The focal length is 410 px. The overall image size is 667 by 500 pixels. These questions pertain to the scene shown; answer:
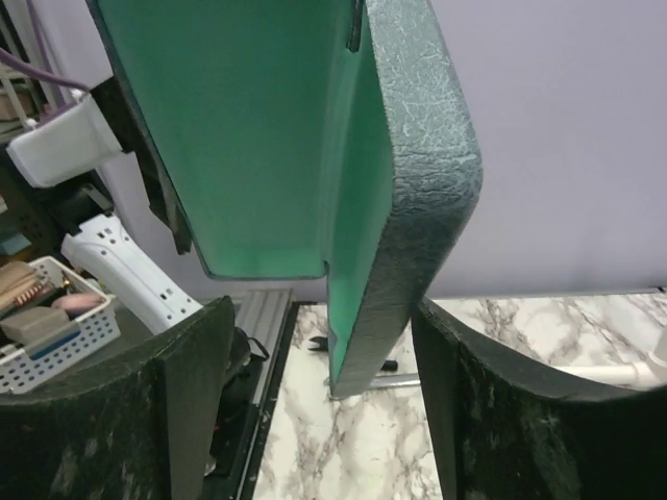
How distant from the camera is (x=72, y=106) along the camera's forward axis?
0.368 meters

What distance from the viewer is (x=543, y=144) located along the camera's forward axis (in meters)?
0.642

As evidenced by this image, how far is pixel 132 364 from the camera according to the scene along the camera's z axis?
86 millimetres

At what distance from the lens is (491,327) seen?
2.220 ft

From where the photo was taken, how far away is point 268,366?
650 millimetres

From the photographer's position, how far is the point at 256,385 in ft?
2.018

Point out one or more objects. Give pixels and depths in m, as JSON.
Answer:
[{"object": "white basket", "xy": [47, 324], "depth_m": 0.662}]

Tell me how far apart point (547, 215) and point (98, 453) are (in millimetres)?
761

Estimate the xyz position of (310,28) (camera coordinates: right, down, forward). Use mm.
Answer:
(-9, -71, 129)

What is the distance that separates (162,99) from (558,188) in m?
0.689

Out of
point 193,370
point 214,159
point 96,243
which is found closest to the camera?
point 193,370

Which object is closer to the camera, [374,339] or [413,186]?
[413,186]

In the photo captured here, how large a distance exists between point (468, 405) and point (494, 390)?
0.015 m

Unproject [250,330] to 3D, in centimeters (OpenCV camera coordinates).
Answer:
(-15.5, 14.0, 73.7)

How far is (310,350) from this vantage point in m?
0.677

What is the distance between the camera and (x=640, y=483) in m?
0.040

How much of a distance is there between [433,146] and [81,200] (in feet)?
1.700

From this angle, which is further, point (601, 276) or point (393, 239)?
point (601, 276)
